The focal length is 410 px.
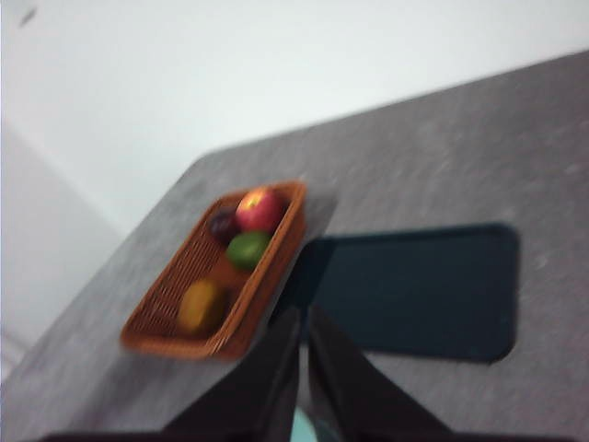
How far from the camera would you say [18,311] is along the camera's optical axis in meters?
1.324

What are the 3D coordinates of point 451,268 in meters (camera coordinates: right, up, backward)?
(0.157, -0.051, -0.436)

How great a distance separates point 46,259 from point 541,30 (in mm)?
1489

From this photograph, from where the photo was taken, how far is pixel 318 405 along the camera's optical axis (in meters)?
0.107

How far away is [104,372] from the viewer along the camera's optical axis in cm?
59.8

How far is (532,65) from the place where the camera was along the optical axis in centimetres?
65.2

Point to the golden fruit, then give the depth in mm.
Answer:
(203, 307), 515 mm

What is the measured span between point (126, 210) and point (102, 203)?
0.101 meters

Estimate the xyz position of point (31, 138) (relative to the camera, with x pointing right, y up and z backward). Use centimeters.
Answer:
(-86.1, 25.9, -132.8)

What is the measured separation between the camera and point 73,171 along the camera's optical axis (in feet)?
4.564

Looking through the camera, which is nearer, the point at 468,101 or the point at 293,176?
the point at 468,101

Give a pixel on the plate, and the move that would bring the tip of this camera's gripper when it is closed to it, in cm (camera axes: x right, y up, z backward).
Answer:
(414, 290), offset (11.8, -4.5, -31.5)

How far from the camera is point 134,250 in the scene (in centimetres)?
85.2

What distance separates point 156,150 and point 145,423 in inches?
32.38

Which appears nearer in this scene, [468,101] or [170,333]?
[170,333]

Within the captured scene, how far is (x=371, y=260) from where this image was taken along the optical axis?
50.2 centimetres

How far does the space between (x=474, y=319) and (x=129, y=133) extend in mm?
1042

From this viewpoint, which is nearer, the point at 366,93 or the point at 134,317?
the point at 134,317

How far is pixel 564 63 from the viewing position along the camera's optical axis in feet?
2.013
